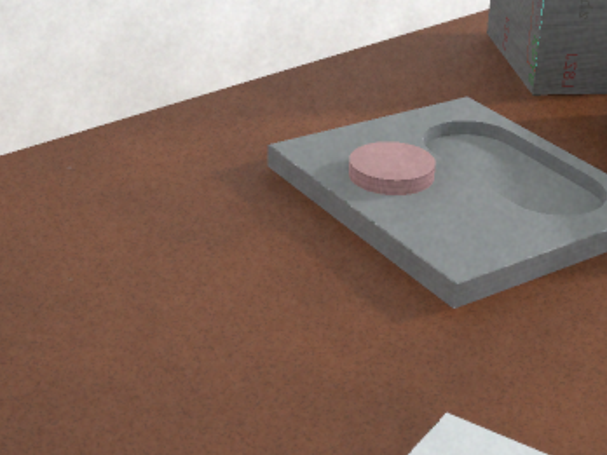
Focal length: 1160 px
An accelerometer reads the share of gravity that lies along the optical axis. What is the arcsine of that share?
30°
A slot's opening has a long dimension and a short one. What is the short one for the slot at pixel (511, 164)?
5.0cm
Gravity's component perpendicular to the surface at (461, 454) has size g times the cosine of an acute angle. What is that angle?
0°
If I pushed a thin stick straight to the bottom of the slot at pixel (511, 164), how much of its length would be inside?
0.8cm
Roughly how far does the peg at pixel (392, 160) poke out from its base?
0.8cm
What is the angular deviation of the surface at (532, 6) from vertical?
0°
